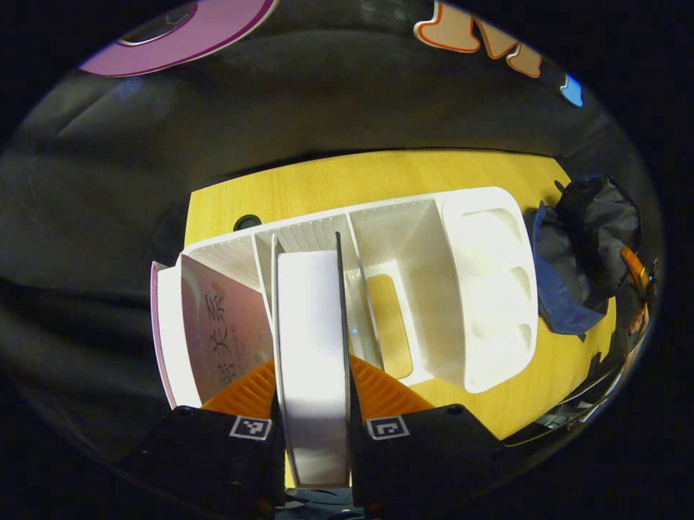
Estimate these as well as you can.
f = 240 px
Query: How far is the surface at 426,341 from me, looking through this camera?
Result: About 0.288 m.
Query: How far is the surface at 287,112 from me, looking through this camera?
Result: About 0.250 m.
Query: How far is the surface at 330,103 from me, looking through this camera?
Result: About 0.251 m.
Query: How far is the surface at 125,237 from me, looking through this camera?
Result: About 0.296 m.
Query: How far is the surface at 157,126 from me, looking through this camera?
Result: About 0.174 m.
Query: How far is the surface at 434,204 from me, looking through this camera?
Result: About 0.196 m.
